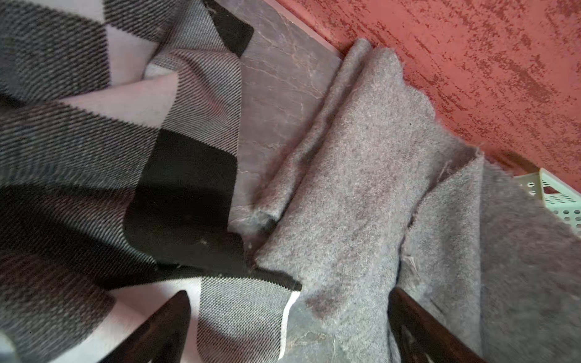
measured depth of the black-and-white checked woven cloth near (91, 141)	12.5 cm
measured depth of the spot at pixel (55, 29)	11.4 cm
measured depth of the spot at pixel (514, 170)	47.1 cm
measured depth of the spot at pixel (86, 125)	11.9 cm
measured depth of the spot at pixel (158, 131)	15.5 cm
measured depth of the spot at pixel (437, 22)	25.6 cm
the spot at pixel (194, 339) z distance from camera	16.9 cm
